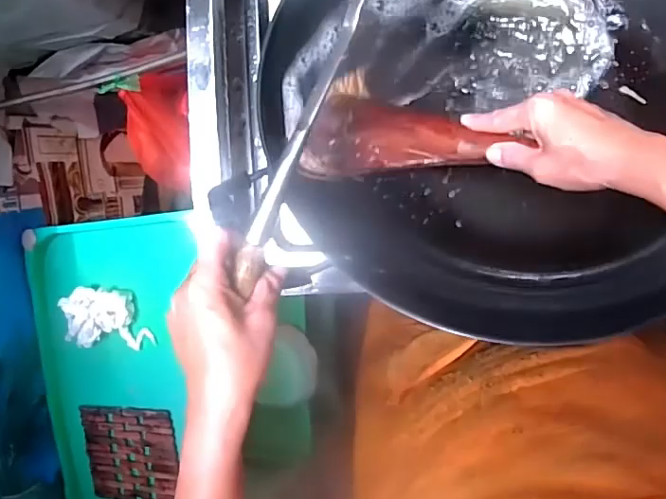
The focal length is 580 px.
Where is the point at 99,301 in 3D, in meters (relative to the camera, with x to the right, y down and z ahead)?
(-0.303, 0.059, 0.713)

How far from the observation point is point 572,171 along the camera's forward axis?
0.377 m

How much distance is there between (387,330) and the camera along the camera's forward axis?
0.726 meters

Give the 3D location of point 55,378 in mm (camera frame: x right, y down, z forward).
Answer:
(-407, 174, 764)

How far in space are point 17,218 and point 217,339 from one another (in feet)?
1.793

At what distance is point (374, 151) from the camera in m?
0.504

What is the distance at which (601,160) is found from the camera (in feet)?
1.191

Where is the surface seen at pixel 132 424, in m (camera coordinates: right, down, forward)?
(-0.283, 0.235, 0.751)

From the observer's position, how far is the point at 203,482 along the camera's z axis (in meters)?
0.358

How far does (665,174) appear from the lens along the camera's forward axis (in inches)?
13.10

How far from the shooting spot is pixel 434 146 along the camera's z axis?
487mm

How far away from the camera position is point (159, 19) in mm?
700

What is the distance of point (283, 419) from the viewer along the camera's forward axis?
1008mm
